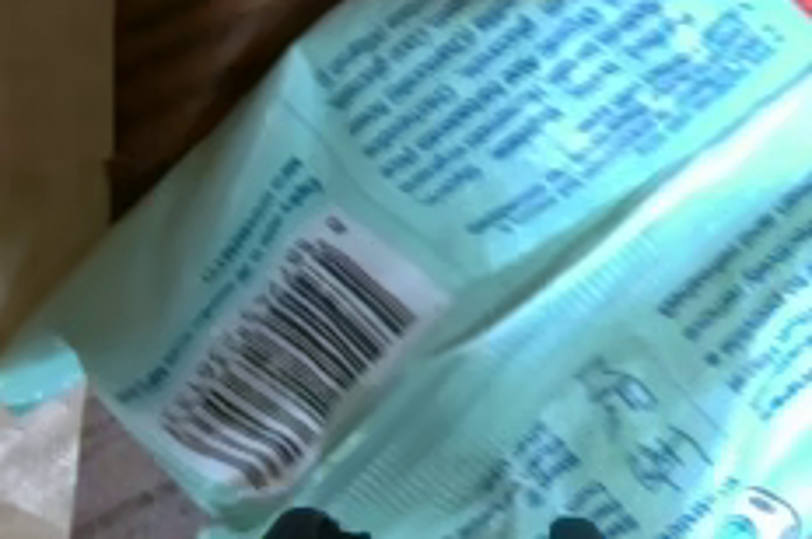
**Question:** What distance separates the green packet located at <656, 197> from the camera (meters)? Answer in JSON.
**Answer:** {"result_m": 0.10}

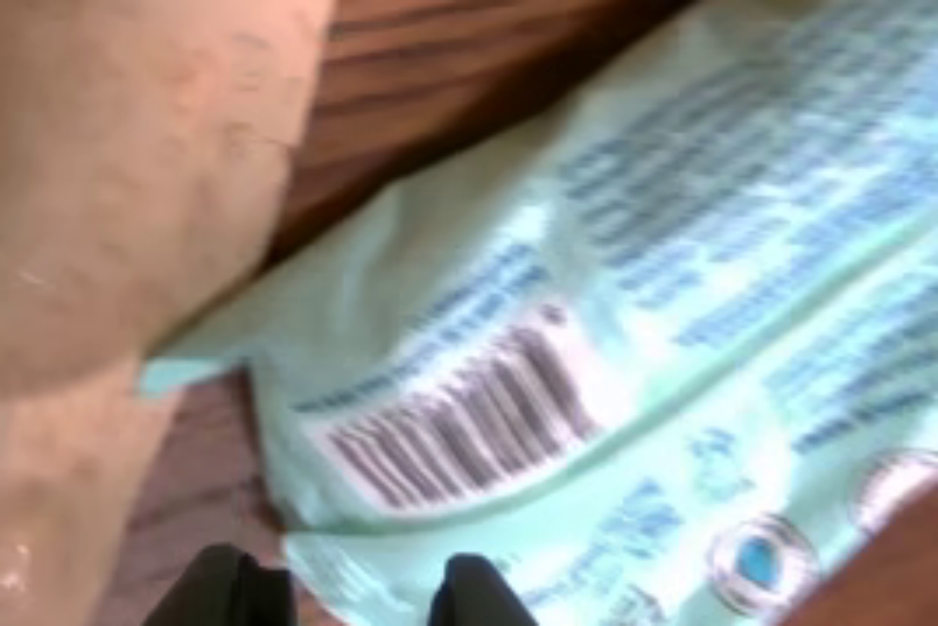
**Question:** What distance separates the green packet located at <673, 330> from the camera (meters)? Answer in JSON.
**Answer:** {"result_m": 0.11}

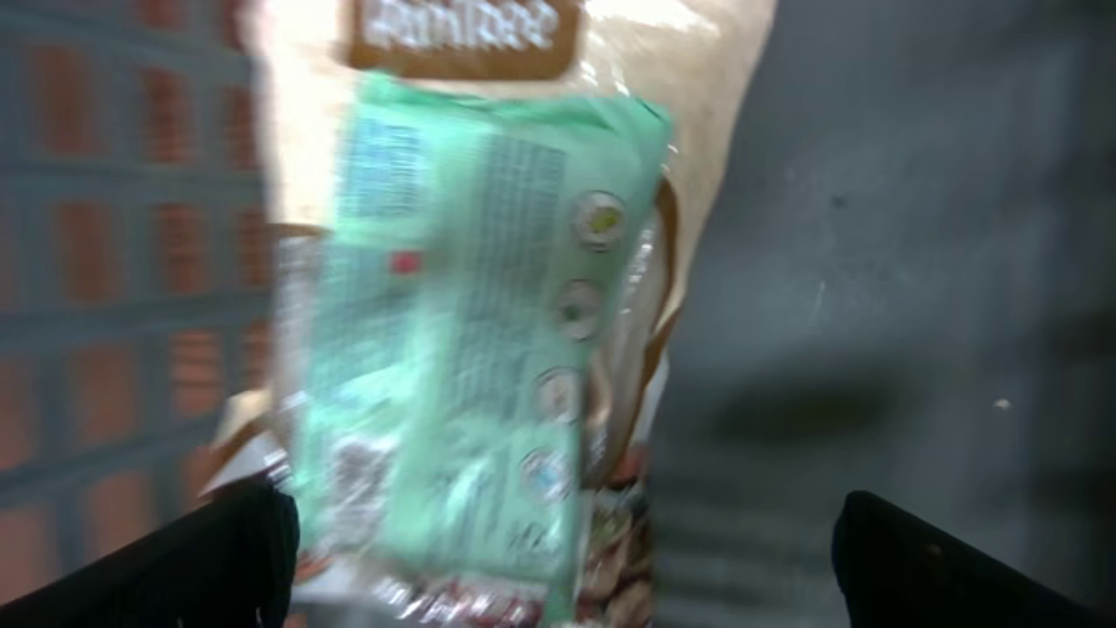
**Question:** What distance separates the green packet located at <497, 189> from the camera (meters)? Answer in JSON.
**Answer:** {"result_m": 0.13}

